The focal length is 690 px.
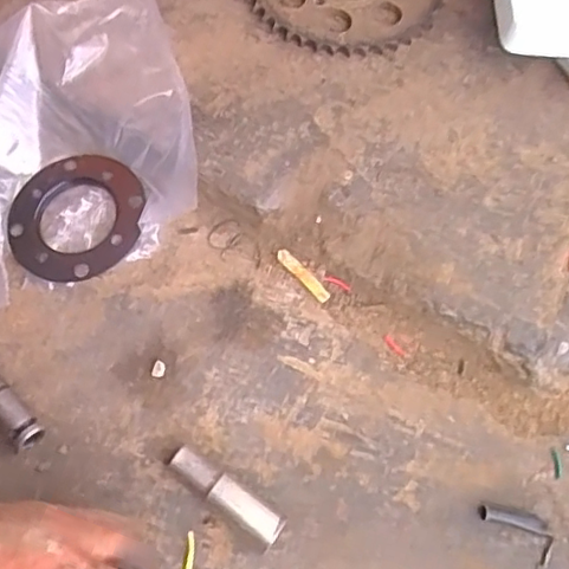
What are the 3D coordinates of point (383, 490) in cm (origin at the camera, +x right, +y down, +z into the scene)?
(6.2, 12.9, 45.1)

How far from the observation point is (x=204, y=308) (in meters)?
0.482

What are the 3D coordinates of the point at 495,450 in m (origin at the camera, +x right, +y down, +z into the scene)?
(0.136, 0.107, 0.468)

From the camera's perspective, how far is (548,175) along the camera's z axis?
1.710 ft

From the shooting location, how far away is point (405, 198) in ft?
1.630

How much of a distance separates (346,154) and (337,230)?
0.058m

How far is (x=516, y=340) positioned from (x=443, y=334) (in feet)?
0.152

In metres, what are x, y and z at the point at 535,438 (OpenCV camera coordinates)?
(0.163, 0.100, 0.473)

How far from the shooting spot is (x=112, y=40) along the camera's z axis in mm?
503

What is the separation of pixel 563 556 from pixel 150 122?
1.285ft

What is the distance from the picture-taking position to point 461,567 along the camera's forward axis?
43.9 centimetres

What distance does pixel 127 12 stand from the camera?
50.2cm

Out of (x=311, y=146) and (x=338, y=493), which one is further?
(x=311, y=146)

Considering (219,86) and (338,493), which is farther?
(219,86)

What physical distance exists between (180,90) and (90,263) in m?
0.141

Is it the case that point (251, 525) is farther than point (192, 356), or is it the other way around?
point (192, 356)

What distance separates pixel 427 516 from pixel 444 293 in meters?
0.141

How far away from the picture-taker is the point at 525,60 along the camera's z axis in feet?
1.823

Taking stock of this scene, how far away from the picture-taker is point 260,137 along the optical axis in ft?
1.645

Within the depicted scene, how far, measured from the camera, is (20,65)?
0.500 m

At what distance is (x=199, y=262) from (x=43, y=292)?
0.114 meters
